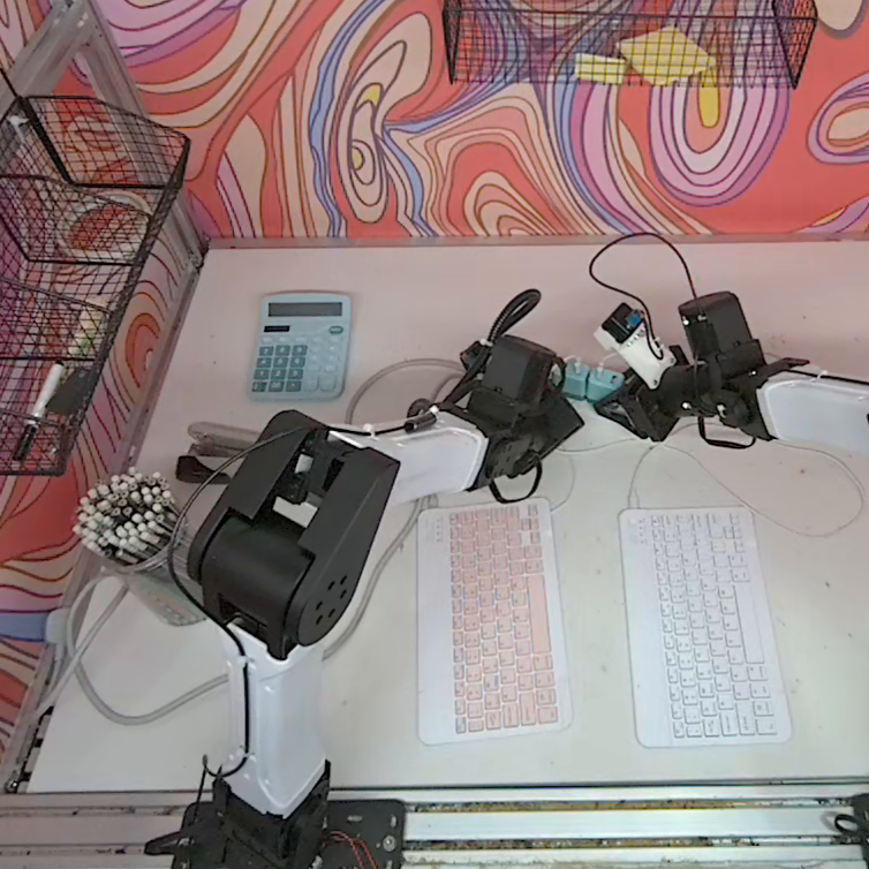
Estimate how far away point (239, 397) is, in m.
1.06
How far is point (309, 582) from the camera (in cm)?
51.0
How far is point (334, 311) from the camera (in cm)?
111.8
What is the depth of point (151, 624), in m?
0.88
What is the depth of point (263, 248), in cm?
125.4
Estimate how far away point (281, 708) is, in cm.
56.6
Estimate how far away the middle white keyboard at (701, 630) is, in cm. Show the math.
Endpoints: (628, 637), (774, 623)
Actual span ≈ 15.3 cm
Span in the image = sqrt((774 - 628)^2 + (637 - 623)^2) = 147 px
Focal length ≈ 850 px
Distance from the camera = focal length * actual span / span in the image = 850 * 15.3 / 147 = 88.5 cm
